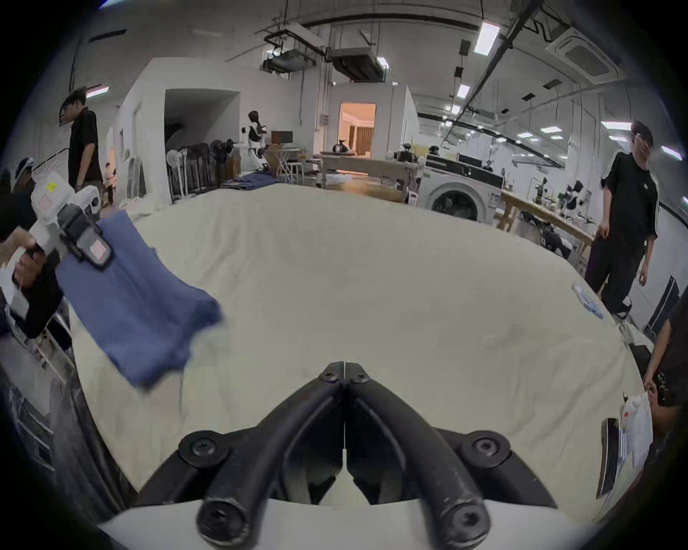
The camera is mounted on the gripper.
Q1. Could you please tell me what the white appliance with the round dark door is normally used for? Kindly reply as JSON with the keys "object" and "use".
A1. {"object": "washing machine", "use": "washing clothes and other laundry"}

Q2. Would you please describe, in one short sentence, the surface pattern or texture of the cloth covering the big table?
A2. The cloth is a plain pale cream colour with soft wrinkles and no printed pattern.

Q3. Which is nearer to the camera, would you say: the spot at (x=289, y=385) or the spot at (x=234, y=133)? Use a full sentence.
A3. Of the spot at (x=289, y=385) and the spot at (x=234, y=133), nearest the camera position is the spot at (x=289, y=385).

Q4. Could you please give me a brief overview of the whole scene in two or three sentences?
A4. This is a wide-angle view of a large indoor workspace, with a dark two-fingered gripper at the bottom facing a big cloth-covered table. On the left, a hand-held device is holding up a piece of blue fabric. People in dark clothes are around the table, and desks, equipment and bright ceiling lights can be seen in the background.

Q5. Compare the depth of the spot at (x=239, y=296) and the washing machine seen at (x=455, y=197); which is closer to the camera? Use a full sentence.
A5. Between the spot at (x=239, y=296) and the washing machine seen at (x=455, y=197), the one closer to the camera is the spot at (x=239, y=296).

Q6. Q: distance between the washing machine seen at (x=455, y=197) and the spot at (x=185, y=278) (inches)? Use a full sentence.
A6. Going straight from the washing machine seen at (x=455, y=197) to the spot at (x=185, y=278) covers 60.5 inches.

